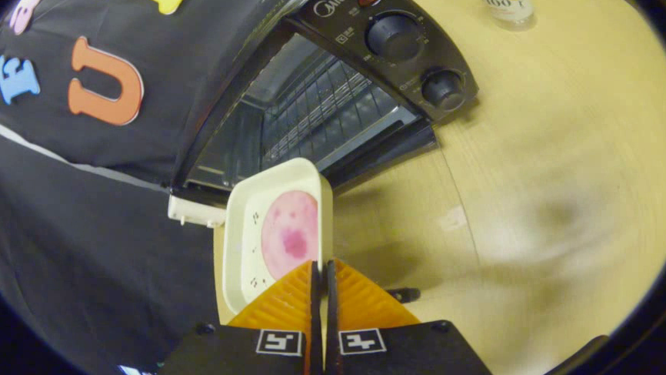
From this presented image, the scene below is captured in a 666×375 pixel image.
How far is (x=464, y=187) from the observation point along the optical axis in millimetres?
209

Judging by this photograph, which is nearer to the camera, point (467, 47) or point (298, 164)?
point (298, 164)

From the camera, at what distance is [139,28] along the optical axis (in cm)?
31.8

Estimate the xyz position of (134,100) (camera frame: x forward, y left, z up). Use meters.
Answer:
(0.496, 0.577, 0.272)

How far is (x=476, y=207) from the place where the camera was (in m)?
0.20

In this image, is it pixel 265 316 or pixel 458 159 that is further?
pixel 458 159

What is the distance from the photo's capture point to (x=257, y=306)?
3.62 inches

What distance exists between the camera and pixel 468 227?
19.7 cm

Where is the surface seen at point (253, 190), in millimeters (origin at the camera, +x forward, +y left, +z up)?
(227, 76, -4)

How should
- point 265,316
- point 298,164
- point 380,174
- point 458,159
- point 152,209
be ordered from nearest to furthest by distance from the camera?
point 265,316 < point 298,164 < point 458,159 < point 380,174 < point 152,209

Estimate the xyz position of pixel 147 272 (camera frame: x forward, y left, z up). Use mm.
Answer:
(717, 725, -408)

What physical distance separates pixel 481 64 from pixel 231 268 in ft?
1.19

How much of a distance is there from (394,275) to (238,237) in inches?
6.45

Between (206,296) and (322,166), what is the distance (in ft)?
2.97

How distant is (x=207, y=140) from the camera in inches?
8.40

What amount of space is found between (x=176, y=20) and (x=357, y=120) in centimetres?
51.1

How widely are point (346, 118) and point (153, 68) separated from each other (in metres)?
0.56

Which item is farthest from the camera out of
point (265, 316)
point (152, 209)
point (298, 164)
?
point (152, 209)

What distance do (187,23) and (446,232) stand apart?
2.139 ft

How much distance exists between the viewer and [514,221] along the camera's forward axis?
0.17m

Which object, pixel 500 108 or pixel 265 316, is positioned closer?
pixel 265 316

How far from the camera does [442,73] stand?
15.6 cm

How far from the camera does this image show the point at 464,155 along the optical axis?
0.22 m
